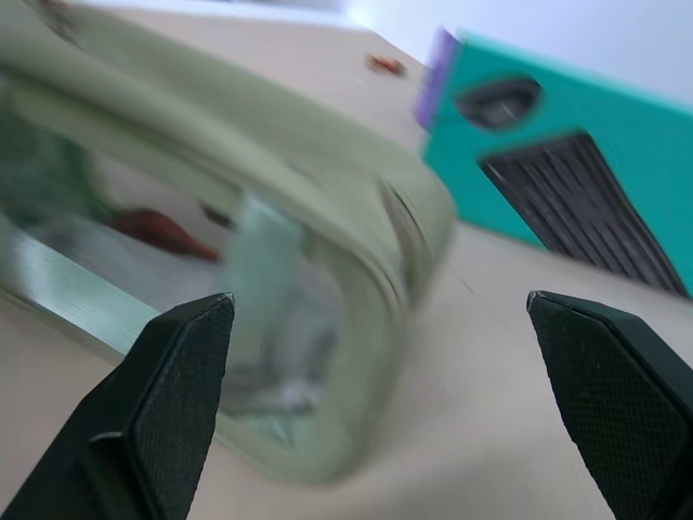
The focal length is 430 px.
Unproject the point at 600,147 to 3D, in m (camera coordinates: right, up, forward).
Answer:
(0.210, 0.091, 0.343)

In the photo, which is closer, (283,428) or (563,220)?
(283,428)

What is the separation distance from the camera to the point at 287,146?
0.579 feet

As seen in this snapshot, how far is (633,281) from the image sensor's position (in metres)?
0.411

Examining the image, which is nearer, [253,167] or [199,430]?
[199,430]

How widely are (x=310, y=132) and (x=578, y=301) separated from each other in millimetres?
128

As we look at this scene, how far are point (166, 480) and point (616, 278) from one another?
0.453 meters

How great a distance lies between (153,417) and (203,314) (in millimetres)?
24

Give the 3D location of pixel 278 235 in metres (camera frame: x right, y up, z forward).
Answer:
(-0.022, 0.008, 0.149)

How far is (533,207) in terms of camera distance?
1.303 feet

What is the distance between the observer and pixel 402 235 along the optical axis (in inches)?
6.66

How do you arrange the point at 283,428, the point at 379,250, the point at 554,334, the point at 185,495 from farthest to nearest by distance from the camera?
the point at 283,428, the point at 379,250, the point at 554,334, the point at 185,495

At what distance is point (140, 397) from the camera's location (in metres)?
0.060

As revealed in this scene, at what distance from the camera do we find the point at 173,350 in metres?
0.069

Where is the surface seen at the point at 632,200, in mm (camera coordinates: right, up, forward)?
(251, 51, 363)

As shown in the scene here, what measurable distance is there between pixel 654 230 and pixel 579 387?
0.375 metres

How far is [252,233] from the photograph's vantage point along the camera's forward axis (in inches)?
5.99

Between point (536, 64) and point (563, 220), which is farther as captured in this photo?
point (563, 220)

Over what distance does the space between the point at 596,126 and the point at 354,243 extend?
293mm

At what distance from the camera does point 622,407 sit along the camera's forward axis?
69 millimetres

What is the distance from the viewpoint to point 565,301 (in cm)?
8.8

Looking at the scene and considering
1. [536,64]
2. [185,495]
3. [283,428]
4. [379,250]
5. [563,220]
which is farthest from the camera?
[563,220]
